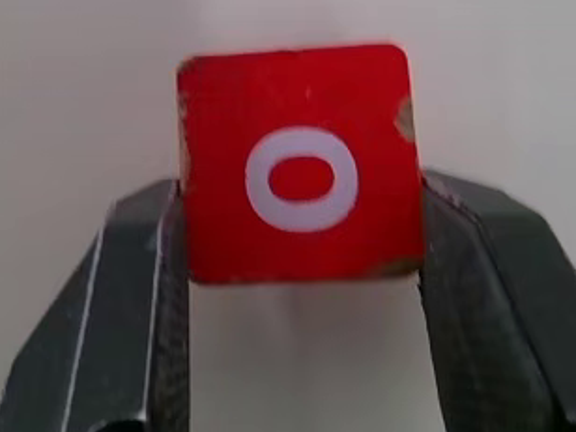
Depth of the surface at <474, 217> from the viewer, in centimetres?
8.1 cm
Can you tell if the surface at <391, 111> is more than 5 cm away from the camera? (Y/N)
Y
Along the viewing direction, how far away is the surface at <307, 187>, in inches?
3.7 in
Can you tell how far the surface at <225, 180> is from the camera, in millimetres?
94 mm
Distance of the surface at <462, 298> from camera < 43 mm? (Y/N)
N
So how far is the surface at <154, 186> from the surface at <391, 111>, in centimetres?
3.2 cm
